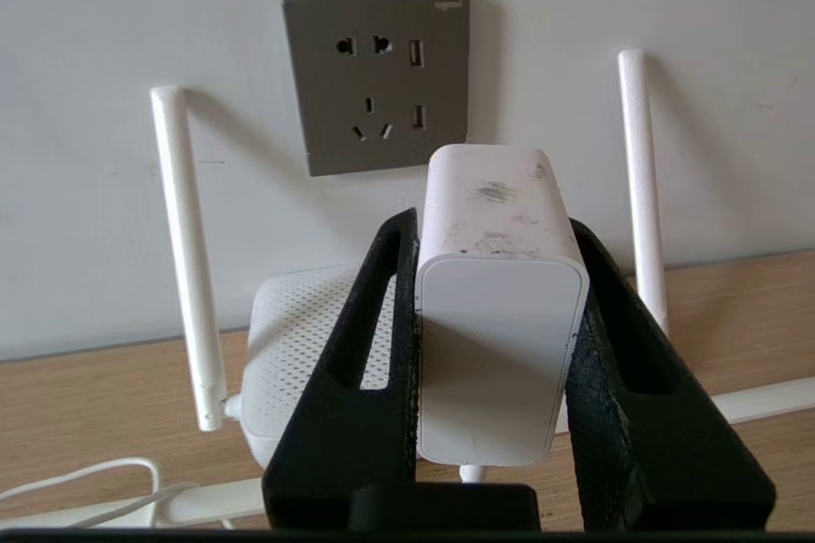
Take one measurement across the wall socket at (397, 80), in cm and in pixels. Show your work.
True size: about 8.6 cm
Endpoints: (296, 86), (467, 77)
Size in the image = sqrt((467 - 296)^2 + (86 - 77)^2) = 171 px
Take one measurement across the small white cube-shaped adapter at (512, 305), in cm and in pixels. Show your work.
True size: about 2.9 cm
Endpoints: (416, 302), (583, 308)
Size in the image = sqrt((583 - 416)^2 + (308 - 302)^2) = 167 px
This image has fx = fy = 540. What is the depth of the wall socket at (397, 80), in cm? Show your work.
Depth = focal length * true size / size in the image = 540 * 8.6 / 171 = 27.2 cm
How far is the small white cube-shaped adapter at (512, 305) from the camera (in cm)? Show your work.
Depth = focal length * true size / size in the image = 540 * 2.9 / 167 = 9.4 cm
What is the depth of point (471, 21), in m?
0.271
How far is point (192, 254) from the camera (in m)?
0.257
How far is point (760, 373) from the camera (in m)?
0.311
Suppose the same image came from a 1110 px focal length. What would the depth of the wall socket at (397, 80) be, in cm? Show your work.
Depth = focal length * true size / size in the image = 1110 * 8.6 / 171 = 55.8 cm
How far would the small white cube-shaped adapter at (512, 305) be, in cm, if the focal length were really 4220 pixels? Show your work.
Depth = focal length * true size / size in the image = 4220 * 2.9 / 167 = 73.3 cm
